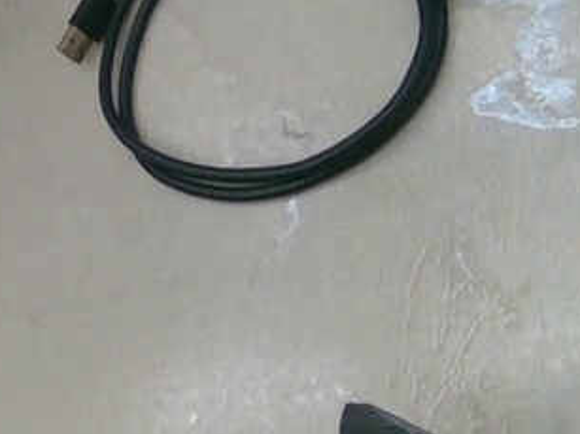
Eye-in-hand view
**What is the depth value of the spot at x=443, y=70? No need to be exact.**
30 centimeters.

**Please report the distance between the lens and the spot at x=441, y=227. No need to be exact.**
29 centimeters.

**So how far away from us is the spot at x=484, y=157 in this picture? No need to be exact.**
29 centimeters.

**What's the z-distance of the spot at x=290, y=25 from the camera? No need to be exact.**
32 centimeters.

